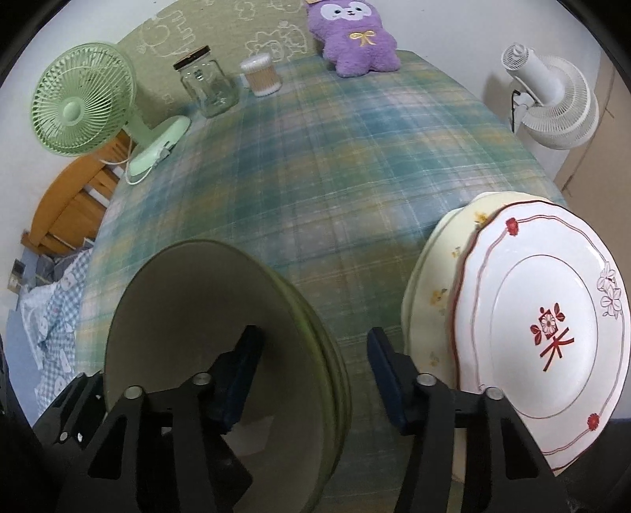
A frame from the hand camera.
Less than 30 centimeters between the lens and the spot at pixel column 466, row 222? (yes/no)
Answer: yes
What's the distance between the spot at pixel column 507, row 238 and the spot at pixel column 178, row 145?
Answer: around 48.9 centimeters
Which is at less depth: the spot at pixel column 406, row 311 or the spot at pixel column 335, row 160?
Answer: the spot at pixel column 406, row 311
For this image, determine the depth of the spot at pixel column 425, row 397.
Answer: around 6.7 centimeters
